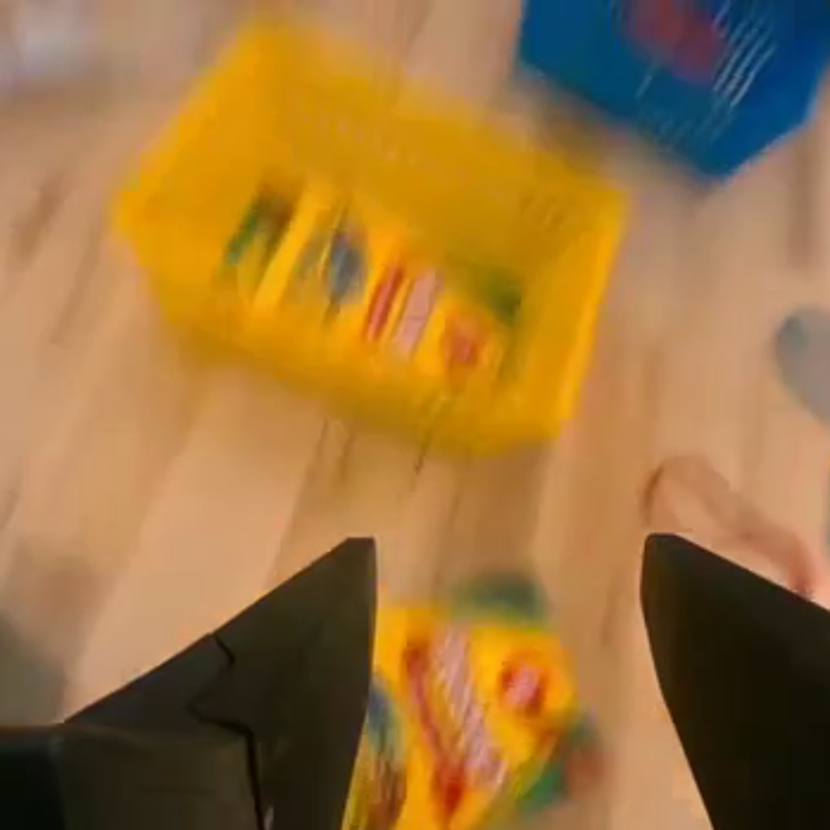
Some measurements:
I need the width of the yellow bin at pixel (305, 122). 15.3 cm.
Of the blue bin at pixel (759, 46) and the yellow bin at pixel (305, 122), which lies nearer to the camera? The yellow bin.
